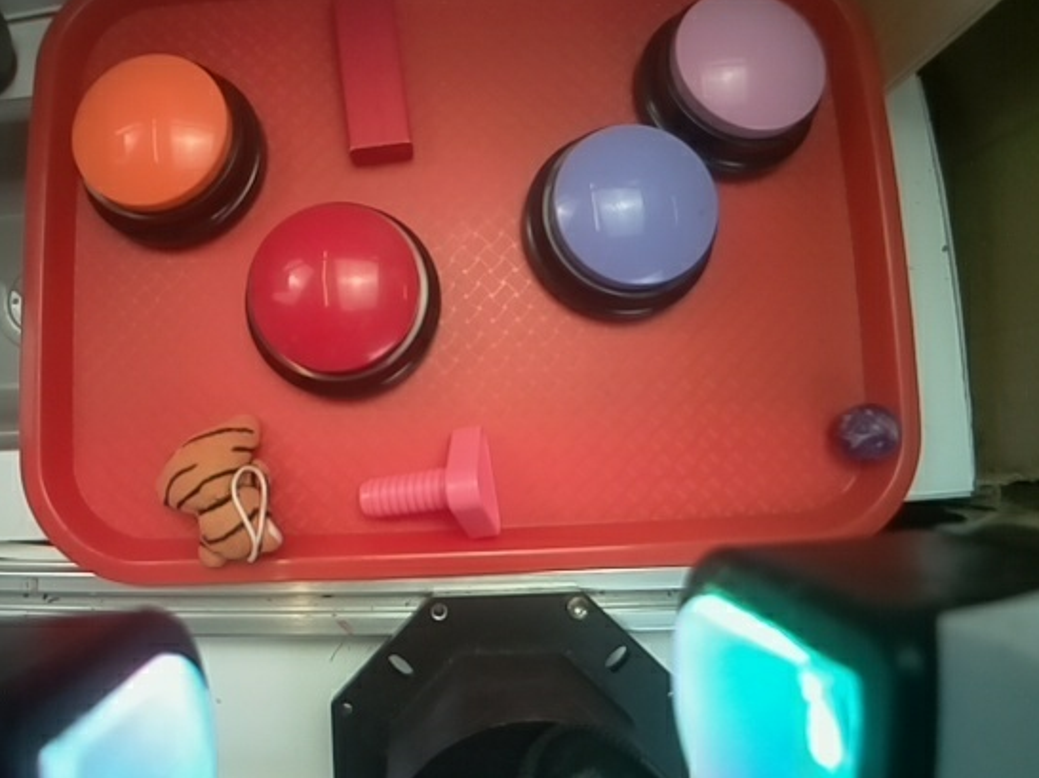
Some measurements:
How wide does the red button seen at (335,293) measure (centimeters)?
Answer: 8.3 centimeters or so.
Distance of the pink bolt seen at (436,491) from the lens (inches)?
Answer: It's about 10.7 inches away.
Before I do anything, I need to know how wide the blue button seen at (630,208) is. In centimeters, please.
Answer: Somewhere near 7.8 centimeters.
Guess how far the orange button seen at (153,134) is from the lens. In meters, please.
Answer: Around 0.270 meters.
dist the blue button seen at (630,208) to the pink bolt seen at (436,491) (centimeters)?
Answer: 14.7 centimeters or so.
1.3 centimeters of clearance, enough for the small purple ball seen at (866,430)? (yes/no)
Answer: No
